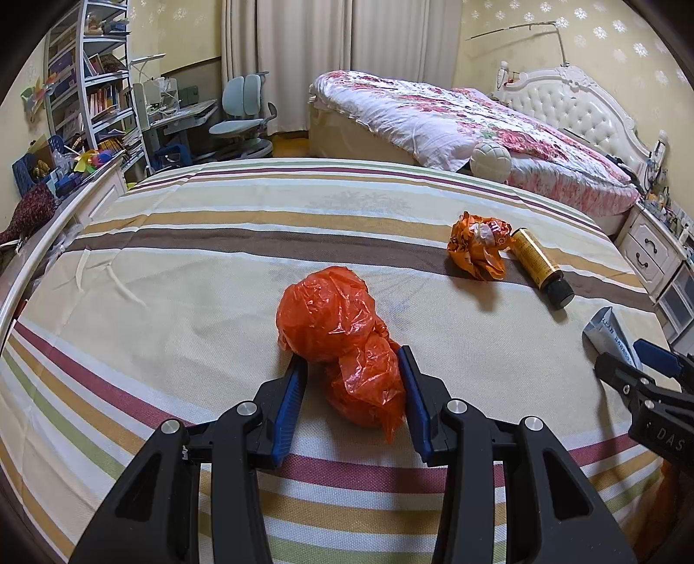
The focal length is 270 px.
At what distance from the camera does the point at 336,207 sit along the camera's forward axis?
0.23m

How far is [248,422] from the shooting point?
0.07 metres

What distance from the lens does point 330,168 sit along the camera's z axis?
293mm

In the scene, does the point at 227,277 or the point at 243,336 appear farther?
the point at 227,277

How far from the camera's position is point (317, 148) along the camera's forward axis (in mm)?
1847

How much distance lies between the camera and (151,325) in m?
0.14

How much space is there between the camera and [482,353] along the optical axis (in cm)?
13.2

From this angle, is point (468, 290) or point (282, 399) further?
point (468, 290)

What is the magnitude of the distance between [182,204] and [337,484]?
0.961 ft

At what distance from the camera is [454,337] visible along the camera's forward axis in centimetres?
14.0

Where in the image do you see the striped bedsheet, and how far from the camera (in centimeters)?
[182, 269], 16.9 centimeters

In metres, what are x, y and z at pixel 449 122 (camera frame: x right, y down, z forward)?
(0.257, -0.443, 0.558)

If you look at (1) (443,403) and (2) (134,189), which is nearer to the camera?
(1) (443,403)

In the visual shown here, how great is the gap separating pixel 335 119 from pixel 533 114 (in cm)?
201.0

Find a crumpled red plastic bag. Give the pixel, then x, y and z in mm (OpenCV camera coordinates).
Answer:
[334, 321], at (-6, 11, 95)

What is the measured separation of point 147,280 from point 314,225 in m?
0.14

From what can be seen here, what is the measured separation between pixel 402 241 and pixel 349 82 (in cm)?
163.3

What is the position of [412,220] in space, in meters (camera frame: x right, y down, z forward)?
(0.052, -0.060, 0.217)

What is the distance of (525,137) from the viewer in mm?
581
